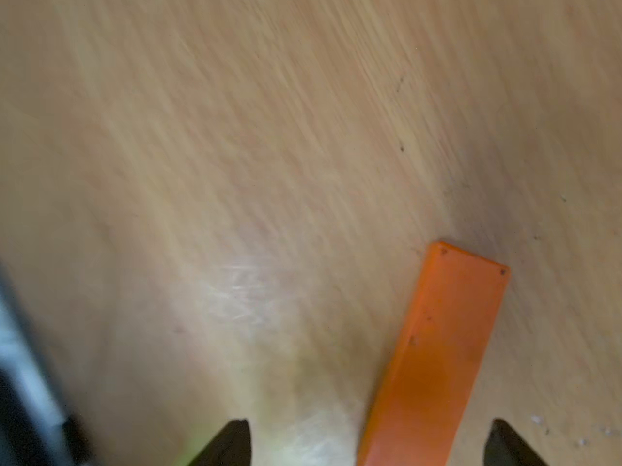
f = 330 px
how far is it pixel (374, 428) to pixel (526, 255)
[a] 0.05 meters
[b] 0.02 meters
[c] 0.03 meters
[d] 0.08 meters
Answer: d
Estimate the distance between the camera and pixel (374, 428).
[a] 0.40 meters
[b] 0.21 meters
[c] 0.11 meters
Answer: c
At what distance from the camera does pixel (32, 300) appear?
[a] 0.27 meters
[b] 0.50 meters
[c] 0.14 meters
Answer: c
Please tell me the depth of pixel (424, 112) as seen from the camera.
[a] 0.07 meters
[b] 0.12 meters
[c] 0.23 meters
[d] 0.04 meters
Answer: b
Is pixel (278, 236) nearer than 0.07 meters to the camera or not?
[a] Yes
[b] No
Answer: b
pixel (526, 255) further than 0.2 meters from cam
[a] Yes
[b] No
Answer: b
If you measured straight from pixel (278, 236) to pixel (176, 186) with a ruler, what would you get?
[a] 0.04 meters
[b] 0.09 meters
[c] 0.02 meters
[d] 0.01 meters
Answer: a
